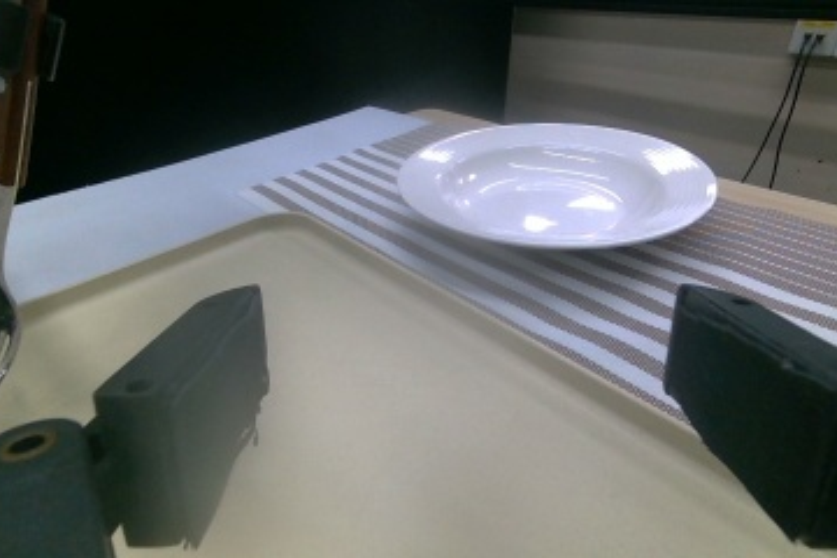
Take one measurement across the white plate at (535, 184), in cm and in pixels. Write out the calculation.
Real size ≈ 20.1 cm
Edge pixels: (401, 186), (714, 186)
Size in the image = 714 - 401 = 313 px
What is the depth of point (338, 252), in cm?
33.4
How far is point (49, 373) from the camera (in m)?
0.253
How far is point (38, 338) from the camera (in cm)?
27.6
